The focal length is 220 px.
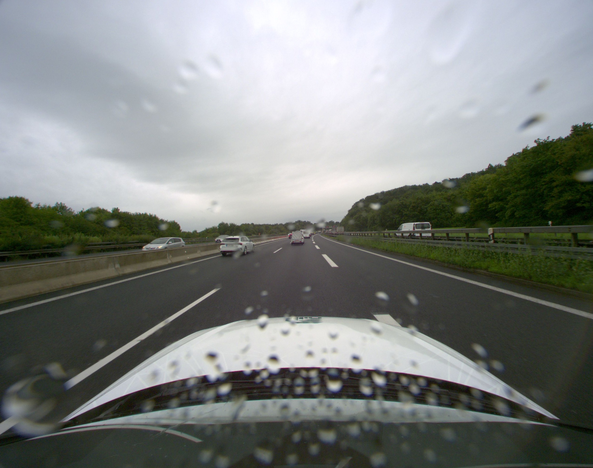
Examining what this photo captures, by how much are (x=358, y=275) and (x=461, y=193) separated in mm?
59046

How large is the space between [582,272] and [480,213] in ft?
165

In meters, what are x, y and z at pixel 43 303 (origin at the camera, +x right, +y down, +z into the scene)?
(-6.08, 1.66, 5.24)

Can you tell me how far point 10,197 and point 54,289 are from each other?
59236 millimetres

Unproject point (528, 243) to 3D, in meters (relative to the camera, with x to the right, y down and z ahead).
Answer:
(7.05, 0.34, 6.87)

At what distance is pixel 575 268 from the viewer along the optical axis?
550cm

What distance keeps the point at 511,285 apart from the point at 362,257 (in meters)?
7.61

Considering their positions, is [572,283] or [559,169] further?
[559,169]

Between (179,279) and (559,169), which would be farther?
(559,169)

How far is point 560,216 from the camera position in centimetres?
2577

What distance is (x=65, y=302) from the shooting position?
5392 millimetres

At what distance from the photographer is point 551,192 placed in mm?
24580

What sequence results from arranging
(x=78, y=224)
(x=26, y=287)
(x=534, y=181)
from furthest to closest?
(x=78, y=224) → (x=534, y=181) → (x=26, y=287)

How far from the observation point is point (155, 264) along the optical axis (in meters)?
11.0

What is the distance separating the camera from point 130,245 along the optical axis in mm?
29222

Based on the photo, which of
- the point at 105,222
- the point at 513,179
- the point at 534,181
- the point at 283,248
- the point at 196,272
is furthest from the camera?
the point at 105,222

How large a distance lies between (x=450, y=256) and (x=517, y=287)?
453 centimetres

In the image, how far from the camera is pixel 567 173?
78.8 ft

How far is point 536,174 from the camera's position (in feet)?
96.8

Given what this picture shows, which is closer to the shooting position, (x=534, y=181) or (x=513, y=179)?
(x=534, y=181)

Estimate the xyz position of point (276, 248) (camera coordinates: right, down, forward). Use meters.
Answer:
(-2.45, 1.65, 22.79)

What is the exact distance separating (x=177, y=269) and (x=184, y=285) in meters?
4.13

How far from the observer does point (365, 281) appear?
22.2 feet
